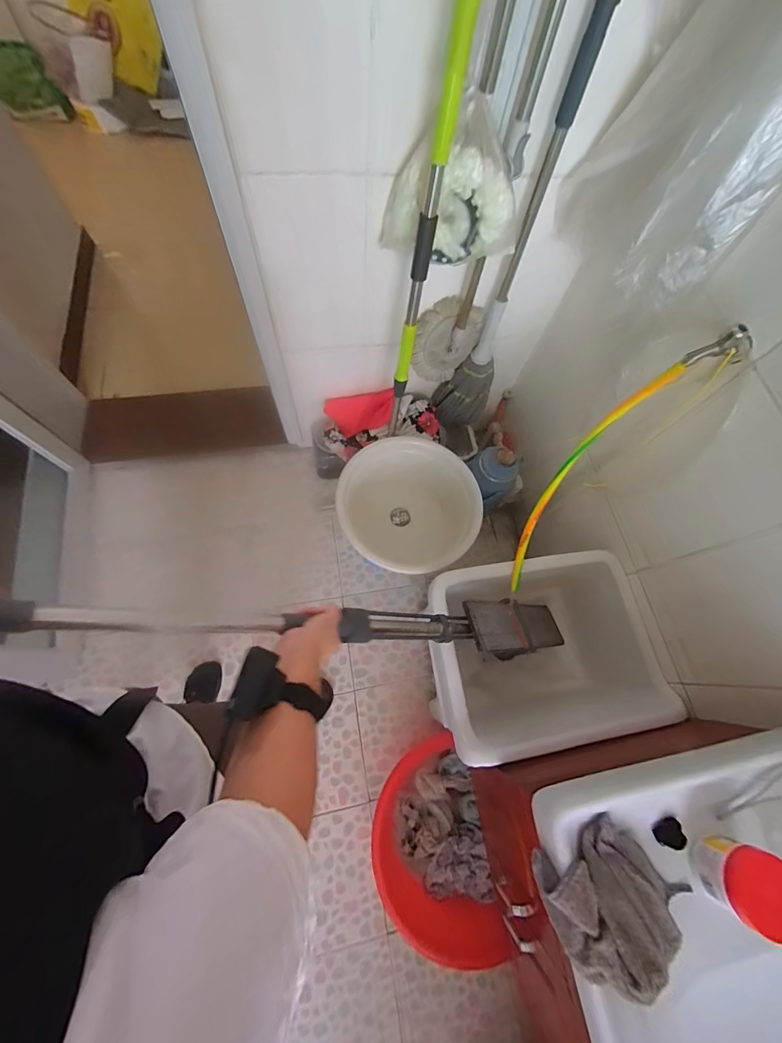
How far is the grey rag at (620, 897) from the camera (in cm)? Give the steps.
Edges: (532, 853), (668, 978)
True span ≈ 21.7 cm
Span in the image = √((668 - 532)² + (978 - 853)²) = 185 px
Focal length ≈ 370 px
Depth = focal length × true span / span in the image = 370 × 21.7 / 185 = 43.4 cm
